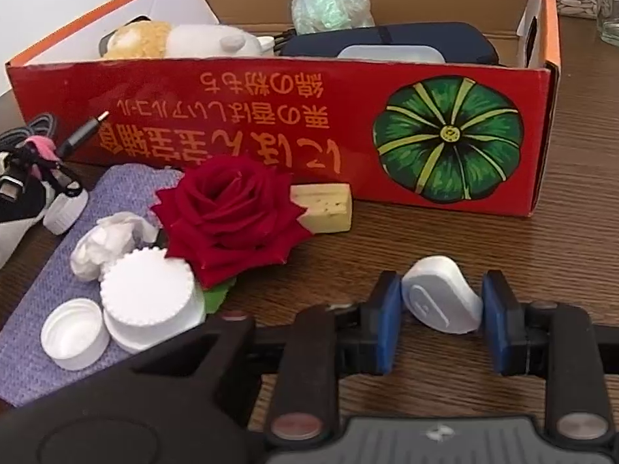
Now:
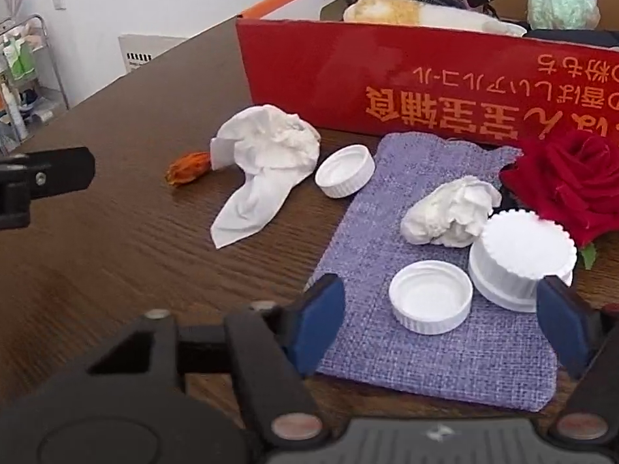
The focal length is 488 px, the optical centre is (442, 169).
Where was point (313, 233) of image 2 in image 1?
[33, 270]
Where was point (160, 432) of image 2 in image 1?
on the gripper
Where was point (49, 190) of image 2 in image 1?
out of view
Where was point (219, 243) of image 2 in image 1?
out of view
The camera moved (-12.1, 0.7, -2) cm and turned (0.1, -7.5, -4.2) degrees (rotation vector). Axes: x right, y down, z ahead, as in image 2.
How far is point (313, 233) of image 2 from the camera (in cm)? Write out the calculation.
Same point in image 1: (33, 270)
Lens distortion: too large to triangulate
Estimated depth ≈ 21.6 cm
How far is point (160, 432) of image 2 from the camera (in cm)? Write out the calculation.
Same point in image 1: it moves with the camera, so can't triangulate
Estimated depth ≈ 4.8 cm
